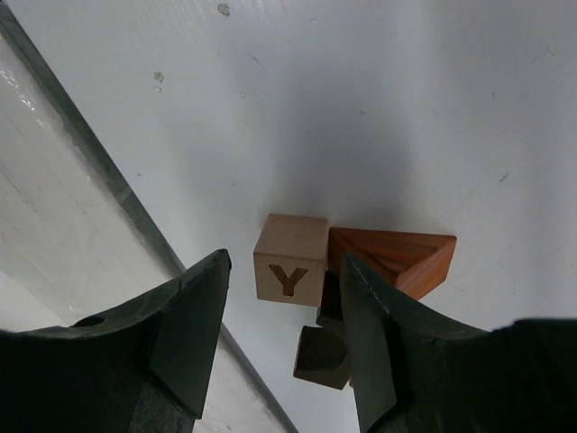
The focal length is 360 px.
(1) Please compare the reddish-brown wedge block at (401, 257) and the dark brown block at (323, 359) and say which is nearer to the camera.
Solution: The reddish-brown wedge block
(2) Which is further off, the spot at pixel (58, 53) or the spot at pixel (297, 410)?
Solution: The spot at pixel (297, 410)
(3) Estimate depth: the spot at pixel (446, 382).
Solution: 48 millimeters
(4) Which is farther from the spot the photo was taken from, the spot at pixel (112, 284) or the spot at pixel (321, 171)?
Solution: The spot at pixel (112, 284)
